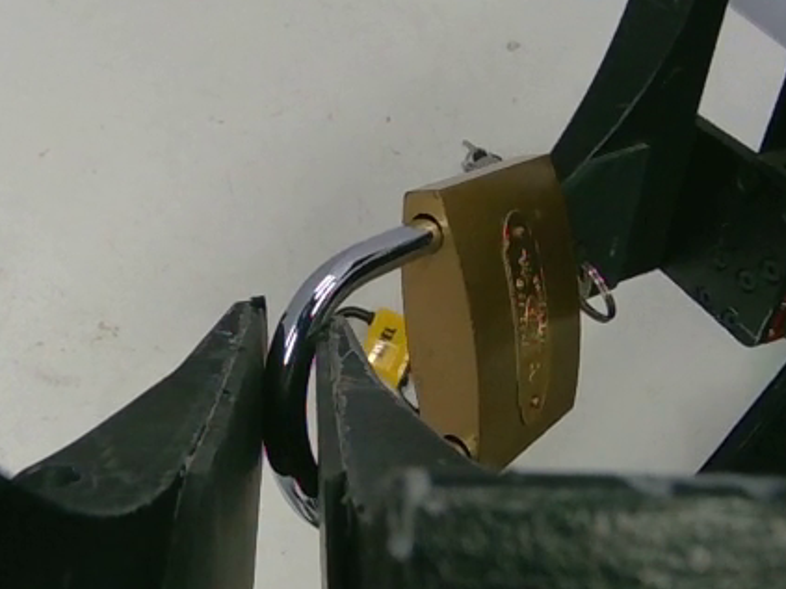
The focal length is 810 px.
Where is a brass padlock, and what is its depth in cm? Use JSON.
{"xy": [489, 288], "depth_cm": 17.7}
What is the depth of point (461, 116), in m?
0.65
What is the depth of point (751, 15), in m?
0.74
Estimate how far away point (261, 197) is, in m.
0.61
